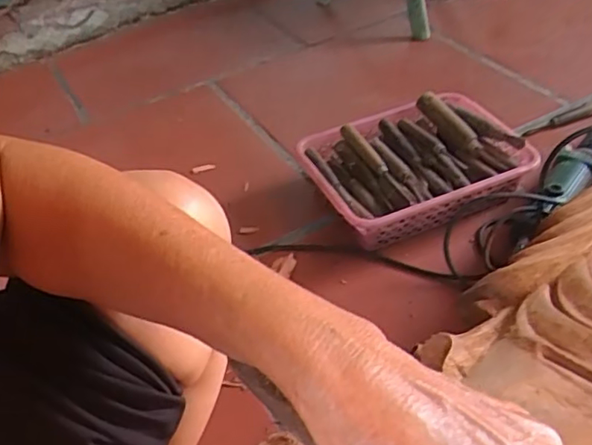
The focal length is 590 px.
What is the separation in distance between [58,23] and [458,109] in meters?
0.986

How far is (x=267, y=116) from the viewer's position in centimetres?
132.2

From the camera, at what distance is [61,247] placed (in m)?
0.285

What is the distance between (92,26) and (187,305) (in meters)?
1.376

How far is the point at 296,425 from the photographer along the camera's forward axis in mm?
258

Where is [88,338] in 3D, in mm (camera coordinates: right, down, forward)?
(-115, 64, 329)

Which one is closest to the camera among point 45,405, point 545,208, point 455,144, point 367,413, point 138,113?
point 367,413

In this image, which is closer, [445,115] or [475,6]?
[445,115]

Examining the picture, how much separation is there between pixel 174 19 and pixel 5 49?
408 mm

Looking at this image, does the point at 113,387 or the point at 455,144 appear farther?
the point at 455,144

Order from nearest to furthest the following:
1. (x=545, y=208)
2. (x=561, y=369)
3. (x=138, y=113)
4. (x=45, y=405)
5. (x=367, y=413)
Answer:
1. (x=367, y=413)
2. (x=45, y=405)
3. (x=561, y=369)
4. (x=545, y=208)
5. (x=138, y=113)

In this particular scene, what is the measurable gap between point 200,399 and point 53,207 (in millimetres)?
176

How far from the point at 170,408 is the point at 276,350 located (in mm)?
163

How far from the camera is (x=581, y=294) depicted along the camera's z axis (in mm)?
565

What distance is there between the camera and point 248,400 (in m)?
0.722

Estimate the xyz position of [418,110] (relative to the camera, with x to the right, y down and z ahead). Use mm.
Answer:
(200, -182, 970)

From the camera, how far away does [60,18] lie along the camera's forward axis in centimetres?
140.7

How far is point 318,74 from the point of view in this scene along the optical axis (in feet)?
4.317

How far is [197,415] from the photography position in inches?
15.69

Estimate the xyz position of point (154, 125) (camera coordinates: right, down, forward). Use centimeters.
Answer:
(-29.0, -19.8, 121.9)

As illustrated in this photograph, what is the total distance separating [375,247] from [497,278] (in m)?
0.255

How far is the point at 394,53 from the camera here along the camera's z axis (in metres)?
1.300

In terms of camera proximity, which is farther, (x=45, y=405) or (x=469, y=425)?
(x=45, y=405)
